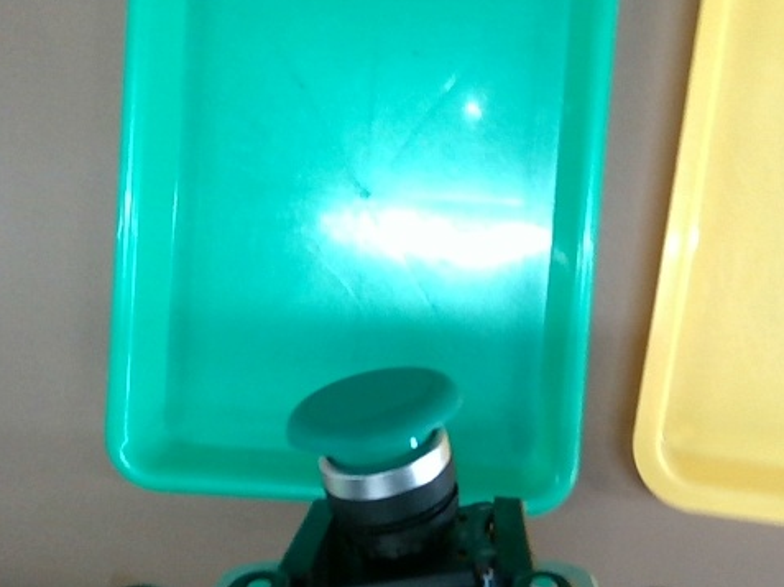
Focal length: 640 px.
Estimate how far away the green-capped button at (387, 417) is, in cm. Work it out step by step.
Actual size ≈ 3.9 cm
Edge pixels: (291, 442), (461, 399)
Apparent size = √((461 - 291)² + (442 - 399)²) = 175 px
Distance = focal length · actual size / apparent size = 640 · 3.9 / 175 = 14.3 cm
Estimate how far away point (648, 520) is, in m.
0.366
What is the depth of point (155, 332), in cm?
34.8
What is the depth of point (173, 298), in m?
0.354
